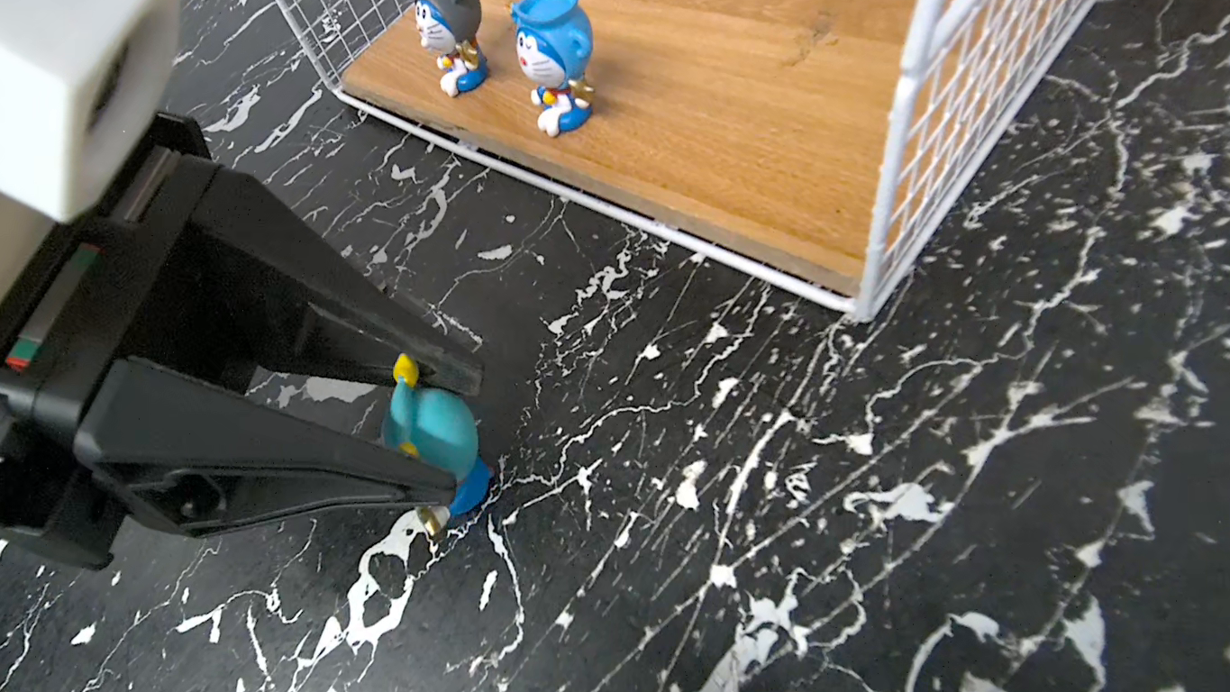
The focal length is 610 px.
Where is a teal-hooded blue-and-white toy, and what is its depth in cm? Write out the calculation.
Location: (556, 39)
Opposite edges: (522, 68), (592, 53)
Size in the image = sqrt((592 - 522)**2 + (68 - 53)**2) = 72 px
True size ~ 2.6 cm
Depth = focal length * true size / size in the image = 610 * 2.6 / 72 = 22.0 cm
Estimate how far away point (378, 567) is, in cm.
19.8
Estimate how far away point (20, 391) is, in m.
0.115
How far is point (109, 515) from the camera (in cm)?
14.2
